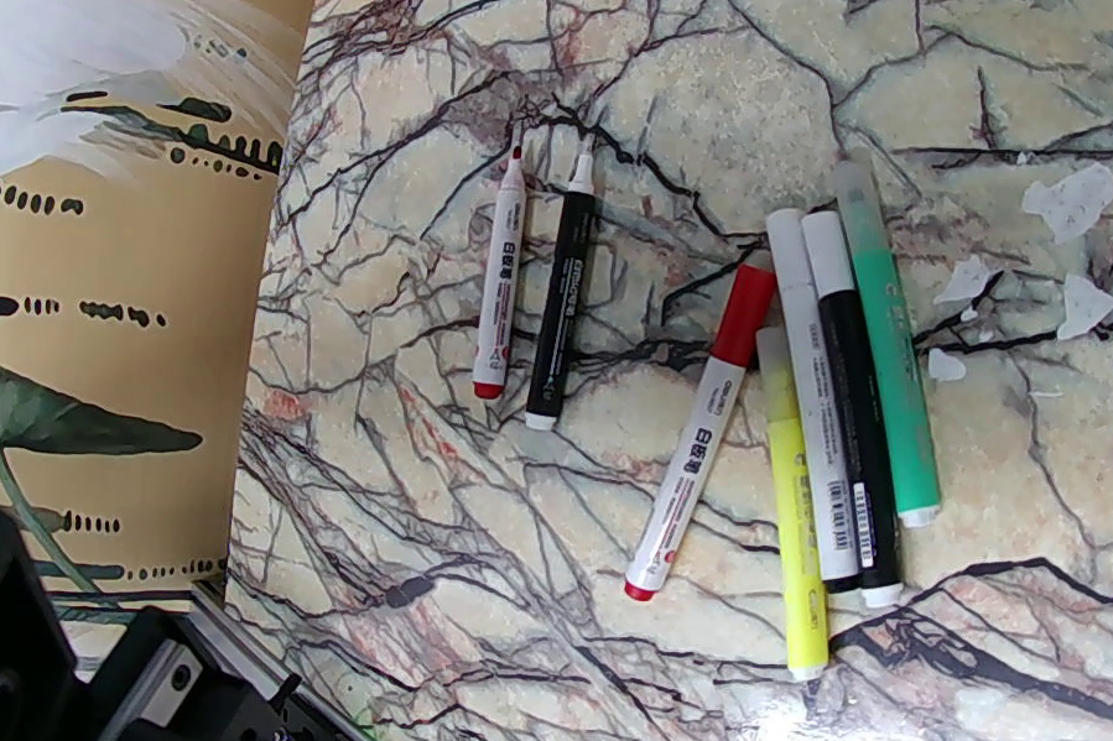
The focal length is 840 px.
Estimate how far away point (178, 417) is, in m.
0.70
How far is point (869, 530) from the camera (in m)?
0.26
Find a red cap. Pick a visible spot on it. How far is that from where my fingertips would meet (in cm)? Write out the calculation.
Where the fingertips would meet: pixel (531, 718), depth ~ 9.0 cm
Red cap: pixel (752, 286), depth ~ 31.0 cm
Forward = object depth - fingertip depth = 31.0 - 9.0 = 22.0 cm
Right of the fingertips ~ 8.9 cm
Down from the fingertips ~ -5.6 cm
Straight-line distance = sqrt(forward**2 + right**2 + down**2) = sqrt(22.0**2 + 8.9**2 + (-5.6)**2) = 24.4 cm
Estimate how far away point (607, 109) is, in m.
0.40
